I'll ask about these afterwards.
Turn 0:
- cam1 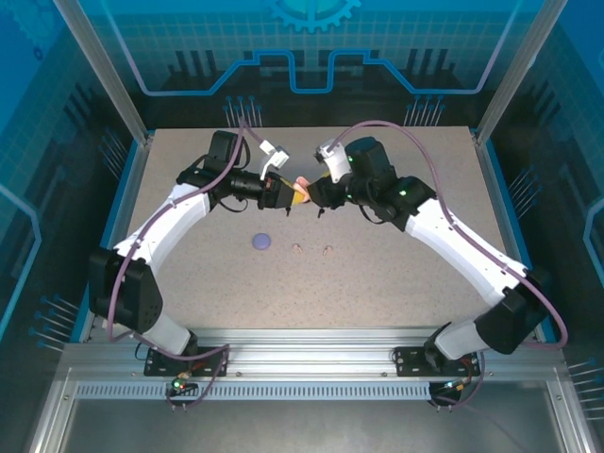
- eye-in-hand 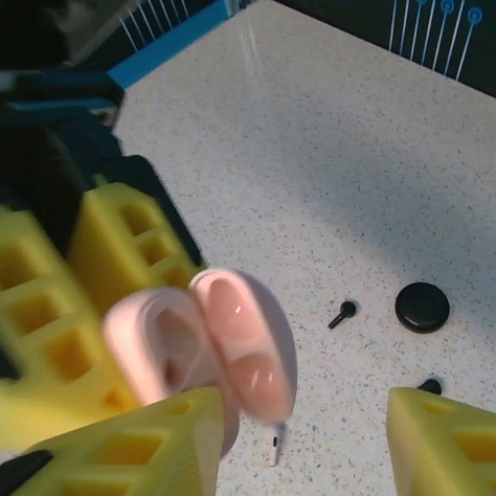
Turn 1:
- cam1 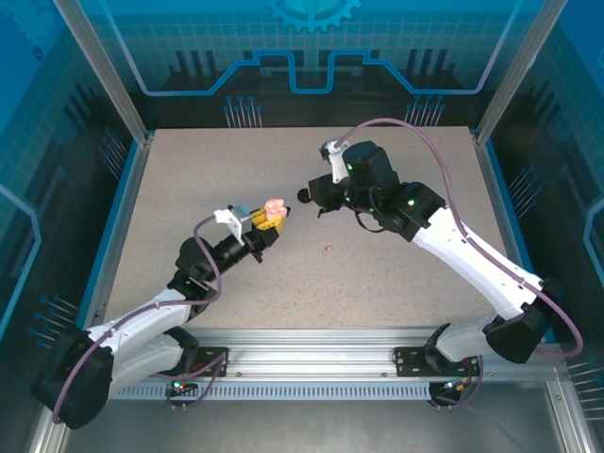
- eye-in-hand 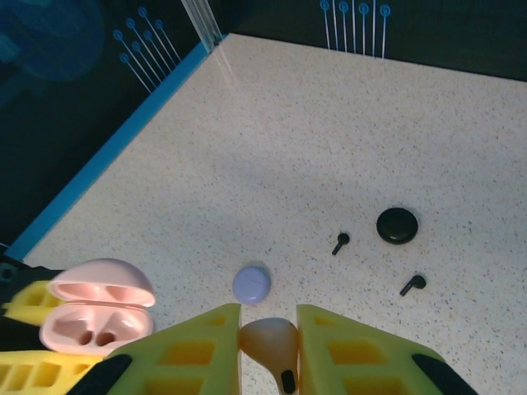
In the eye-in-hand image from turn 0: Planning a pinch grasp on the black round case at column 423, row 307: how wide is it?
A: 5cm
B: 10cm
A: 5cm
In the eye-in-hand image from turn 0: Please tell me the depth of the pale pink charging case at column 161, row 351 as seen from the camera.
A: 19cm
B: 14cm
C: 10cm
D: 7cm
C: 10cm
